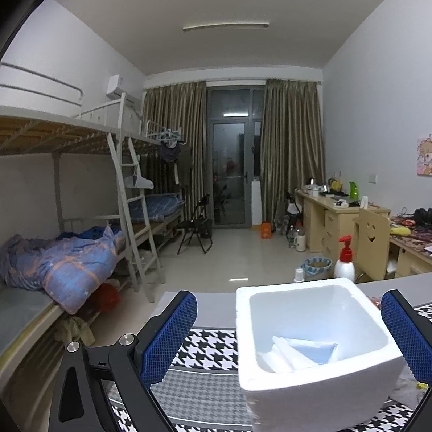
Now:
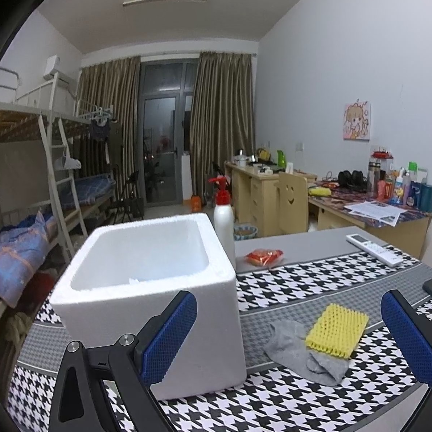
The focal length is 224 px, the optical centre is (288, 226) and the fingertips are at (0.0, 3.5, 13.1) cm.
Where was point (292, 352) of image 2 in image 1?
[406, 392]
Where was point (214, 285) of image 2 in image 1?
[389, 362]
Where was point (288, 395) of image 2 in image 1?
[404, 424]
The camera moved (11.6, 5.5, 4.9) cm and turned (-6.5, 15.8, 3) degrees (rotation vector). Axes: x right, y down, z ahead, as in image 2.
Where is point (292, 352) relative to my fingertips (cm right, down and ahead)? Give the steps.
Same point in image 1: (406, 392)
Lens distortion: too large to triangulate
Depth by eye: about 26.8 cm
Right of the camera: about 0.5 cm
Down from the camera: about 17.0 cm
Offset = (right, down, depth) - fingertips = (0.5, 17.0, 26.8) - (0.0, 3.5, 13.1) = (0.5, 13.5, 13.7) cm
Between the fingers? no
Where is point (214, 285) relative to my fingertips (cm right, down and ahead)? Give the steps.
Same point in image 1: (389, 362)
Lens distortion: too large to triangulate
Depth by eye: about 15.7 cm
Right of the camera: about -5.5 cm
Down from the camera: about 4.4 cm
Offset = (right, down, depth) - fingertips = (-5.5, 4.4, 15.7) - (0.0, 3.5, 13.1) = (-5.5, 0.9, 2.6) cm
Between the fingers? no
